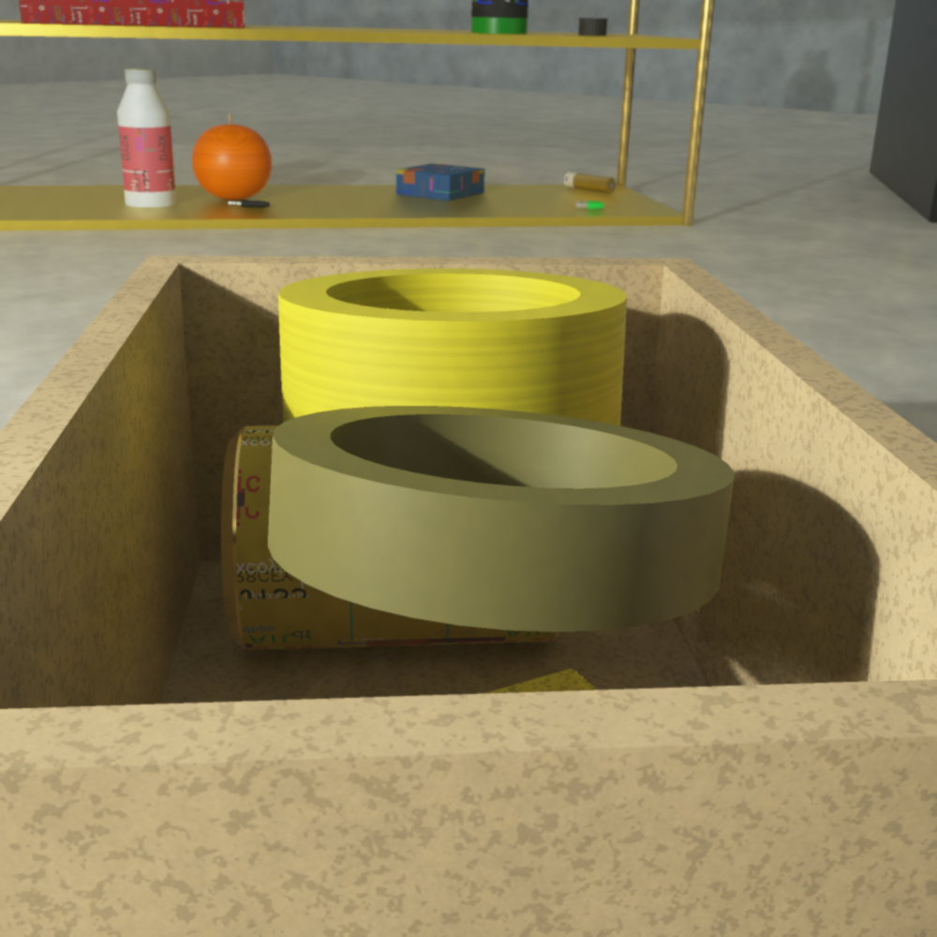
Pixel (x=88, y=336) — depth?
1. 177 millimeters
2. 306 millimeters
2
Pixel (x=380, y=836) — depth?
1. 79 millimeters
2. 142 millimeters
2
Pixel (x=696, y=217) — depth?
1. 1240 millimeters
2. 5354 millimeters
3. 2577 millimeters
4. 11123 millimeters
1
